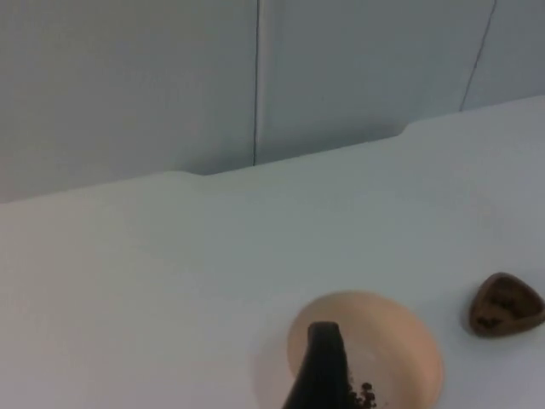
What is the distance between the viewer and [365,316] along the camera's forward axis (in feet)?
1.768

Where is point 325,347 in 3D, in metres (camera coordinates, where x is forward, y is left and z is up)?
(0.102, -0.010, -0.026)

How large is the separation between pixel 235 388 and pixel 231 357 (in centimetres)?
3.5

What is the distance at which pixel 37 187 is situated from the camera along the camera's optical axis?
27.54 inches

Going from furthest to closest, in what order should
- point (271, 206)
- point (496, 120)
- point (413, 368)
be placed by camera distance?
1. point (496, 120)
2. point (271, 206)
3. point (413, 368)

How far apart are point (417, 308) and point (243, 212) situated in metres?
0.261

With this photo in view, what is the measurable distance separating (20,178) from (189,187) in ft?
0.715

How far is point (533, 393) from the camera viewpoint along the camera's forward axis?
0.539 metres

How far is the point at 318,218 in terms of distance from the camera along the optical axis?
71.8cm

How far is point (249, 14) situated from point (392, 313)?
1.310 feet

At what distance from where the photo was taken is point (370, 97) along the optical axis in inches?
32.91

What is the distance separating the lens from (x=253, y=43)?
68.2 centimetres

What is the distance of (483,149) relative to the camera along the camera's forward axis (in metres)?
0.869

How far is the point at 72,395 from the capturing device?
0.505 meters

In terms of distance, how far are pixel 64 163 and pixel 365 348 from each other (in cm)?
44.9

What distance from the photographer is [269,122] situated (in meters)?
0.785

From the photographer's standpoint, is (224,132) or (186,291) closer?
(186,291)

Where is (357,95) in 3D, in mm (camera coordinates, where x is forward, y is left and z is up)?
(822, -128, 185)

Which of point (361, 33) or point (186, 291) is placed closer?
point (186, 291)

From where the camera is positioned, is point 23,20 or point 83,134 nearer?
point 23,20

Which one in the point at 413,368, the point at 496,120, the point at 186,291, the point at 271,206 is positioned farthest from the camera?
the point at 496,120

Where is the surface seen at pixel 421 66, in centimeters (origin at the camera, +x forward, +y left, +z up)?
(83.5, -23.0, 23.3)

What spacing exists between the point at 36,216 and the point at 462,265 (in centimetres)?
55.4
